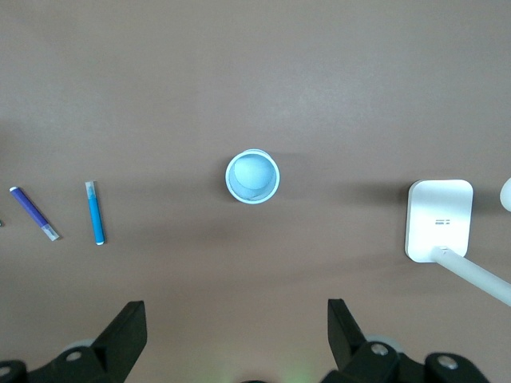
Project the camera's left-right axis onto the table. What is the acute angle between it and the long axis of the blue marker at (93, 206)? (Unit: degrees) 84°
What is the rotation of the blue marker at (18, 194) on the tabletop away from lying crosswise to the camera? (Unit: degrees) 57°
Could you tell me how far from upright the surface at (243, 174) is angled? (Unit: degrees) 88°
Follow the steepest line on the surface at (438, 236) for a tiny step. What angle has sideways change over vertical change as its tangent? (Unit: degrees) 88°
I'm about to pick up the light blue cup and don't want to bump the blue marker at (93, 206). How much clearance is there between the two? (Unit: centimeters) 27.1 centimeters
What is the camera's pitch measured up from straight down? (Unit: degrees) 11°
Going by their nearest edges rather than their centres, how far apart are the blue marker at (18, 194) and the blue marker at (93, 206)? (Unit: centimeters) 8.1 centimeters
